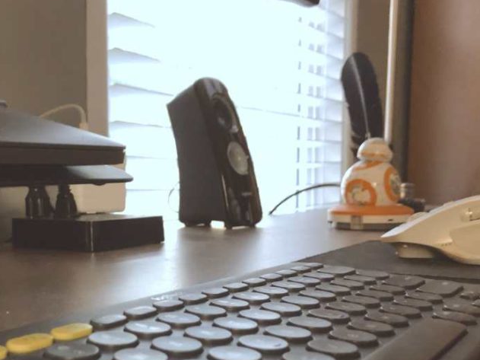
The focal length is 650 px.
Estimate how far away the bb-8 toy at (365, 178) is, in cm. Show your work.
Edges: (372, 137), (371, 229)
Actual size ≈ 15.0 cm
Size in the image = √((372 - 371)² + (229 - 137)²) = 92 px
Depth = focal length · actual size / size in the image = 650 · 15.0 / 92 = 106.0 cm
